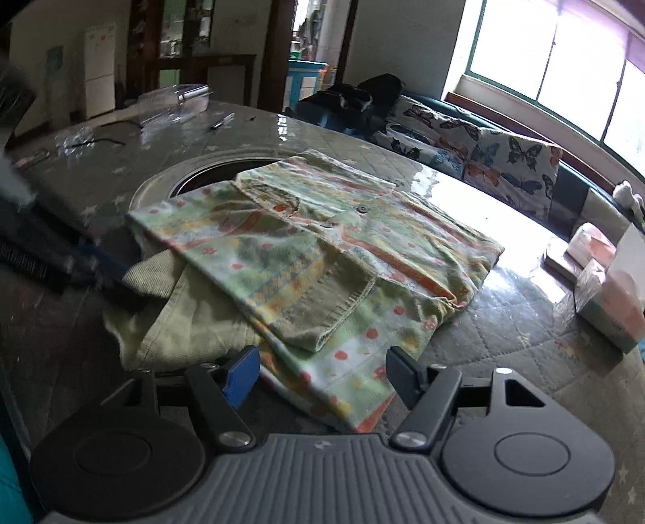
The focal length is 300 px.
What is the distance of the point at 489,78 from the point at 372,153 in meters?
2.464

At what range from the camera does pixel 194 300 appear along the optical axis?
193 mm

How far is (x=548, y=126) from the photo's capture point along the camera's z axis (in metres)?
1.710

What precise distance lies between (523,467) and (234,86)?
3248mm

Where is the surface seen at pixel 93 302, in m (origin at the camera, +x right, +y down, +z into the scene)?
(-0.186, 0.019, 0.190)

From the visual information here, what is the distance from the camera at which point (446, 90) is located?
67.31 inches

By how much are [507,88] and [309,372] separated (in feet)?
9.505

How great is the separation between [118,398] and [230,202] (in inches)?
10.54

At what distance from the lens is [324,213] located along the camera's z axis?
0.335 metres

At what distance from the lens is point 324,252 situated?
255 mm

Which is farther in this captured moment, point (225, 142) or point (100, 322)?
point (225, 142)

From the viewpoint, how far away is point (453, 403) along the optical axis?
0.237 ft

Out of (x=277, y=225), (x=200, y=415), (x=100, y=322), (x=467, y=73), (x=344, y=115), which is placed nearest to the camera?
(x=200, y=415)

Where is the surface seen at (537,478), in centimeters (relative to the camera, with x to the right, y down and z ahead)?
(4.1, 3.8, 3.6)

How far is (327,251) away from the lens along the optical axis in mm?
256

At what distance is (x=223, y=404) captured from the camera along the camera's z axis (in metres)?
0.069

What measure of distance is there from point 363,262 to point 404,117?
1.828 m

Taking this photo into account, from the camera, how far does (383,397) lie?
17.4cm

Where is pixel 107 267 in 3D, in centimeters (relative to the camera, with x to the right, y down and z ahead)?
(-14.9, -0.8, 16.7)

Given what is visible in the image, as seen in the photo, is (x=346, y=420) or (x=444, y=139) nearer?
(x=346, y=420)

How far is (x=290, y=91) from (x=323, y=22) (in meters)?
1.544

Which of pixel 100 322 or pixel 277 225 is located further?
pixel 277 225

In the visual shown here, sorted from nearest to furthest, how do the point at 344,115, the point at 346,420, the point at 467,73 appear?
the point at 346,420, the point at 344,115, the point at 467,73
